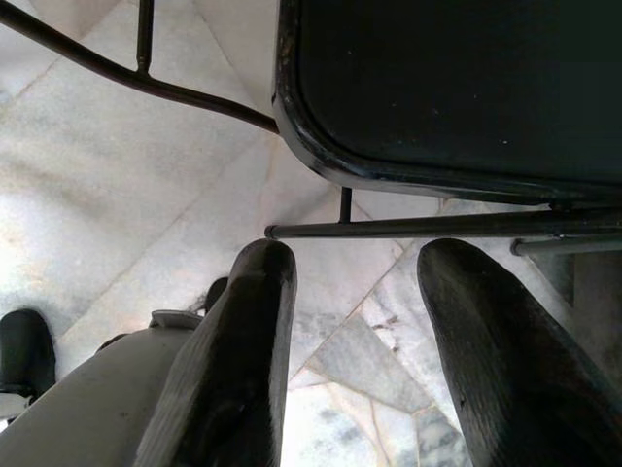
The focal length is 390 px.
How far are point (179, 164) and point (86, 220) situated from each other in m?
0.173

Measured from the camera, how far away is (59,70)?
24.91 inches

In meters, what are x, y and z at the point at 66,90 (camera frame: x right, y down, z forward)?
(-0.400, -0.227, 0.634)

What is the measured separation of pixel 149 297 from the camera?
63.6 cm

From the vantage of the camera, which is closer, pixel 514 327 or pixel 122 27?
pixel 514 327

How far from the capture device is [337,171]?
26.3 centimetres

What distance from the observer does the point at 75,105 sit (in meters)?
0.634

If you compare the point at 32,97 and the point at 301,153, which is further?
the point at 32,97

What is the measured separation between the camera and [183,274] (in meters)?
0.642

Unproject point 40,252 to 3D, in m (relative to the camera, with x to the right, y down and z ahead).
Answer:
(-0.436, 0.035, 0.625)

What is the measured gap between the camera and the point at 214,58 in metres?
0.655

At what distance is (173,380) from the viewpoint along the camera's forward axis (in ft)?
0.202

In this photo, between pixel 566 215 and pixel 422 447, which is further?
pixel 422 447

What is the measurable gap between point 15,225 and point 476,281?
29.39 inches

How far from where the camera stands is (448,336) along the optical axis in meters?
0.085

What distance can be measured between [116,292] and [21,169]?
0.248 m

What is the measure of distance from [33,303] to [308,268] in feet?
1.454

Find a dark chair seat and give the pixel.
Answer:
[446, 78]
